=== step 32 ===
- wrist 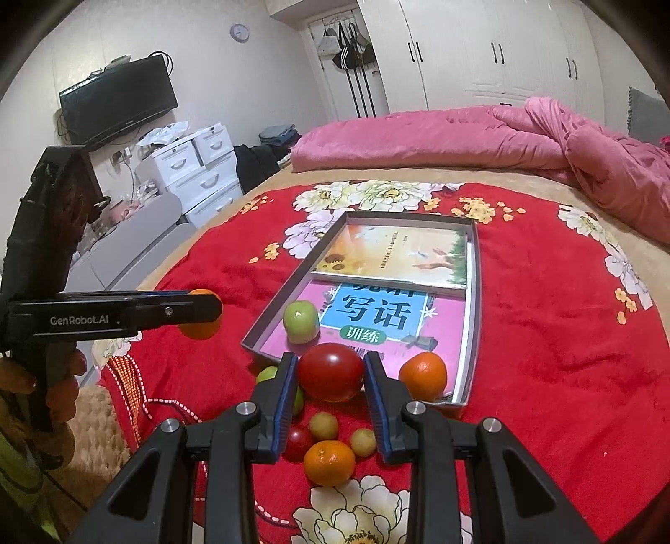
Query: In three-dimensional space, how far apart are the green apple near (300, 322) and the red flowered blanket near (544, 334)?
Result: 262 millimeters
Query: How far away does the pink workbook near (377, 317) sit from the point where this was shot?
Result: 281 millimeters
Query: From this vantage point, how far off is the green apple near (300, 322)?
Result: 259 millimeters
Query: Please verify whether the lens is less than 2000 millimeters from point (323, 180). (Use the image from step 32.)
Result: yep
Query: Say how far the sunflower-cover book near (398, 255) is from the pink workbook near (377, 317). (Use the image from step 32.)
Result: 111 millimeters
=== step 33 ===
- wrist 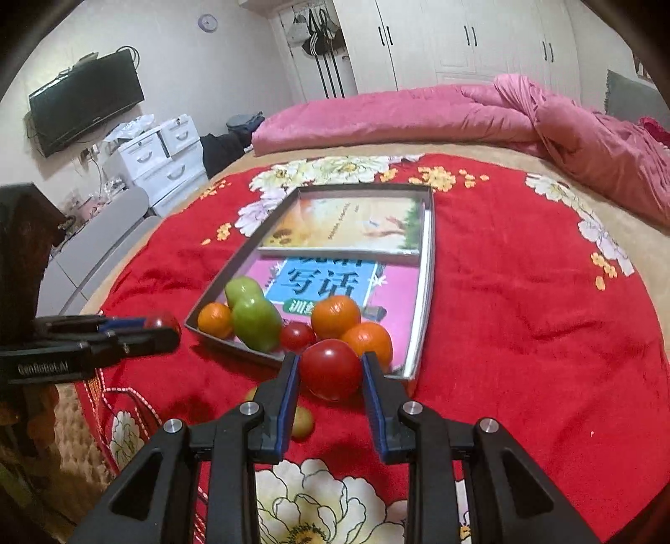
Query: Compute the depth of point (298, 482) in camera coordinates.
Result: 145 millimeters
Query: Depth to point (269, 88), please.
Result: 2191 millimeters
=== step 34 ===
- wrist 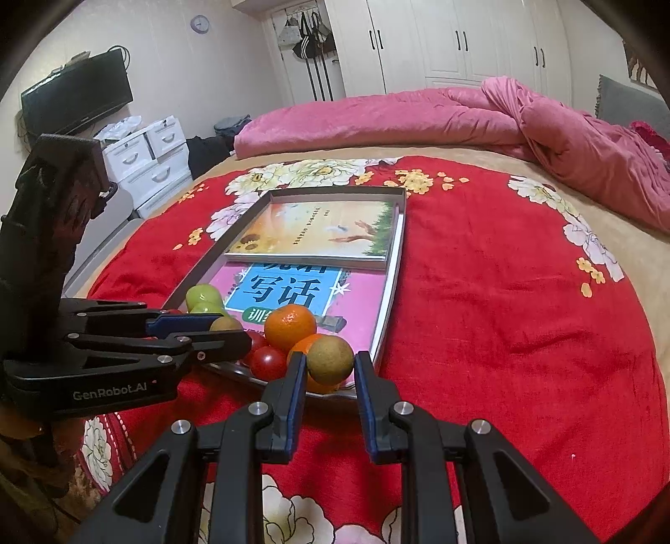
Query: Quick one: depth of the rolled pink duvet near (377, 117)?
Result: 587 millimeters
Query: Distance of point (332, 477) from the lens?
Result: 132 millimeters
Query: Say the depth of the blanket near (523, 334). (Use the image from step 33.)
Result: 181 millimeters
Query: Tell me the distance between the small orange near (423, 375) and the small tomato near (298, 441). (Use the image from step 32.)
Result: 116 millimeters
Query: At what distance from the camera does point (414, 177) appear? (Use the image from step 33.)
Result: 401 millimeters
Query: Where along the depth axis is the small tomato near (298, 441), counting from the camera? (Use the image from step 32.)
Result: 190 millimeters
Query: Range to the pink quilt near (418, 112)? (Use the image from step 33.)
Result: 560 millimeters
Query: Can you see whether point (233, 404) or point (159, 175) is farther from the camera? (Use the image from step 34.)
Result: point (159, 175)
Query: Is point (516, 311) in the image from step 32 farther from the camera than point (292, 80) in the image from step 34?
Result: nope
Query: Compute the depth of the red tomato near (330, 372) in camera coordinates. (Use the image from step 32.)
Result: 105 millimeters
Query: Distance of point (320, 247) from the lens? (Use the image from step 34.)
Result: 287 millimeters
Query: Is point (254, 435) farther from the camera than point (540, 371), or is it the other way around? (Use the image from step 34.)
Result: point (540, 371)
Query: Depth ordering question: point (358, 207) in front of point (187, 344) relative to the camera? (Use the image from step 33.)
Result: nope
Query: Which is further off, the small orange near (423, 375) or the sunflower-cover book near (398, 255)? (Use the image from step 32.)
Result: the sunflower-cover book
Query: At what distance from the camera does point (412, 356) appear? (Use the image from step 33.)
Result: 195 millimeters
